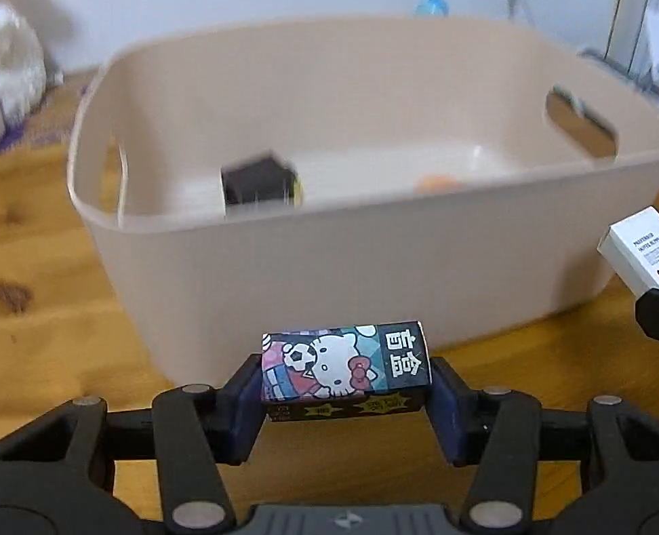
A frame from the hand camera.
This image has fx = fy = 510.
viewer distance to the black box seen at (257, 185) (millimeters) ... 322
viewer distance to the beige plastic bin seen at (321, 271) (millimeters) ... 188
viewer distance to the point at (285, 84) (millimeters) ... 342
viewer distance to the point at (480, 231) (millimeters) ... 194
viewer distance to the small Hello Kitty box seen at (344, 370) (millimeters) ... 141
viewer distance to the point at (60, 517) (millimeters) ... 56
